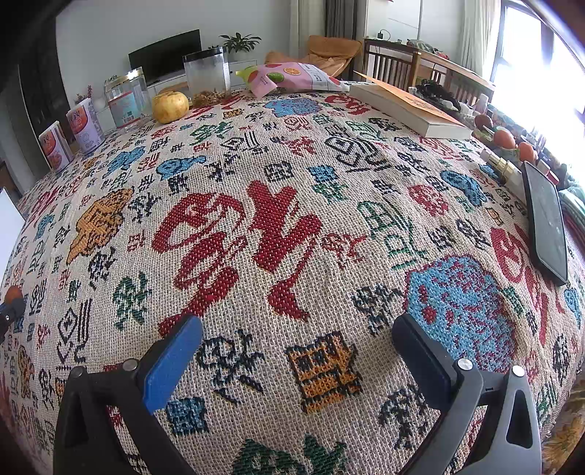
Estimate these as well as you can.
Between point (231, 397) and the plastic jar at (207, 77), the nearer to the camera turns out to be point (231, 397).
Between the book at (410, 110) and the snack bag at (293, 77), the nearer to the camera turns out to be the book.
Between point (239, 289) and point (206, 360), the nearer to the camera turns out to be point (206, 360).
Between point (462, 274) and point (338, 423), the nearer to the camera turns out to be point (338, 423).
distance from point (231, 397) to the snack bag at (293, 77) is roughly 44.9 cm
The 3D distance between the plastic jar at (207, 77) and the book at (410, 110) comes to 35.1 cm.
